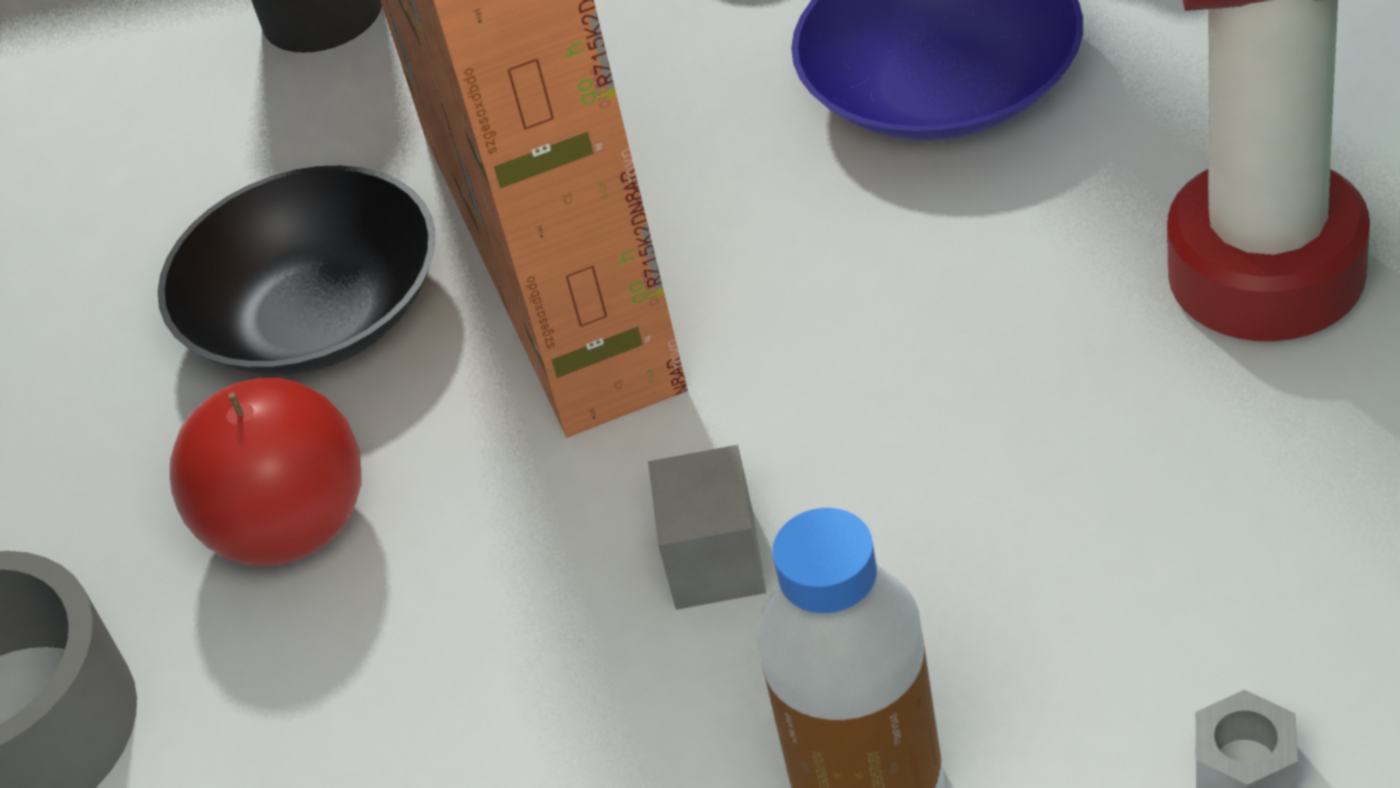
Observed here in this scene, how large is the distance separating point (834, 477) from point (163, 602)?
261 mm

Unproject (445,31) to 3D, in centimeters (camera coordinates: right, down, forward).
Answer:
(-8.4, -12.0, 77.8)

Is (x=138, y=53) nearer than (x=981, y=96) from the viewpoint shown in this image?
No

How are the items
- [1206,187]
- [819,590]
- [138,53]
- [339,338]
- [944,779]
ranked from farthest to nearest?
[138,53]
[339,338]
[1206,187]
[944,779]
[819,590]

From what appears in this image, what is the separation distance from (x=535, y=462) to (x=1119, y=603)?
23.5 centimetres

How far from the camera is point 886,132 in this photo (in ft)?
3.225

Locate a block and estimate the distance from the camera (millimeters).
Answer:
(706, 527), 835 millimeters

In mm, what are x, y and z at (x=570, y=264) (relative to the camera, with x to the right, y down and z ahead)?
(-48, -48, 866)

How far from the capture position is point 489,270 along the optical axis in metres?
0.987

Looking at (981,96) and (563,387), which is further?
(981,96)

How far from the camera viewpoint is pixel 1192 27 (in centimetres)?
103.3

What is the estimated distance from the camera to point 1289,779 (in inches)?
30.04

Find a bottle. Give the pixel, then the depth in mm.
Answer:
[846, 662], 709 mm

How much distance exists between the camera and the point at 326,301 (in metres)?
0.997

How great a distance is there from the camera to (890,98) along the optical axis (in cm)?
102.7

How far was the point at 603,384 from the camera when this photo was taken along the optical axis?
0.913 meters

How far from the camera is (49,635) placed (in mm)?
890

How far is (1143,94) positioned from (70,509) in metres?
0.479

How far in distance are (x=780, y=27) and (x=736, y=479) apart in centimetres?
30.5
